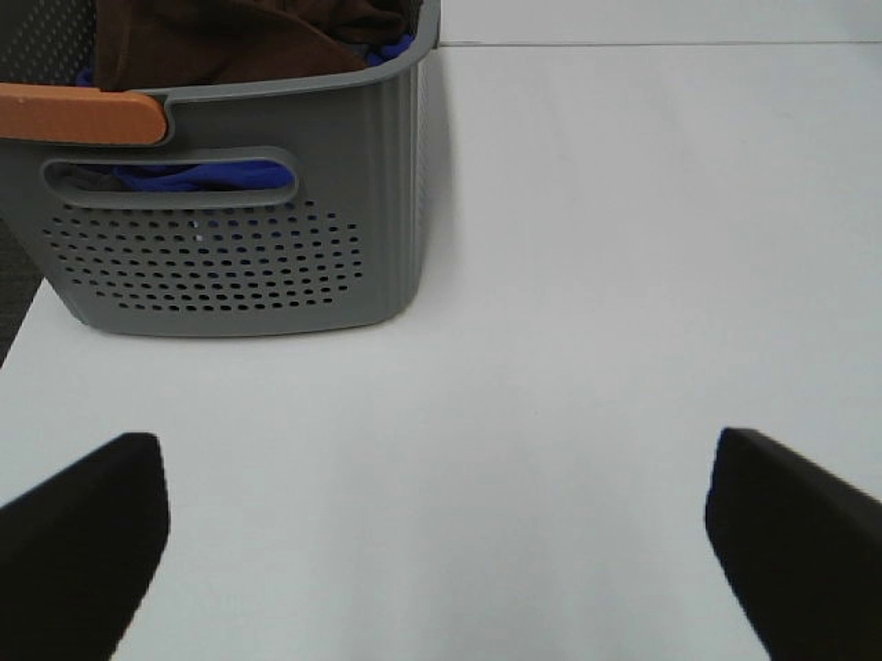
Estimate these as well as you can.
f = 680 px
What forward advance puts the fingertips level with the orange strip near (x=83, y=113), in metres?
0.199 metres
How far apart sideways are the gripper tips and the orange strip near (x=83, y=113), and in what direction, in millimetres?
left by 147 millimetres
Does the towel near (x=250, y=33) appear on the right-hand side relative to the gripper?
no
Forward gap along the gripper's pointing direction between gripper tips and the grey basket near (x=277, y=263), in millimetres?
267 millimetres
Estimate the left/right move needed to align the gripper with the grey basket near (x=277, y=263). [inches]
left by 3.4 inches
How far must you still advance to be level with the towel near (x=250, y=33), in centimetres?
39.5 centimetres
